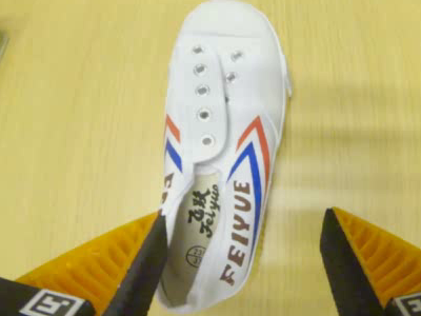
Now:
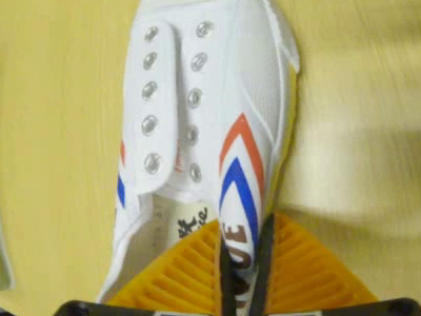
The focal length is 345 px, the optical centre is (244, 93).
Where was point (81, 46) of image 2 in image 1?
[108, 40]
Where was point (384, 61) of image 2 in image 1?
[342, 105]
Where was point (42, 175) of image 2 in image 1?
[36, 138]
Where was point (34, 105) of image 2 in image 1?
[45, 77]
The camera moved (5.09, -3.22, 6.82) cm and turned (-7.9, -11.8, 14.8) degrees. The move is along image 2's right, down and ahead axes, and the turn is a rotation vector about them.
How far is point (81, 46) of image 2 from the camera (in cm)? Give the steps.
In image 1: (108, 40)
Lens distortion: too large to triangulate
Depth ≈ 26.3 cm
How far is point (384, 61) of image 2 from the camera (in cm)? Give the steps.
In image 1: (342, 105)
Lens distortion: too large to triangulate
Depth ≈ 18.2 cm
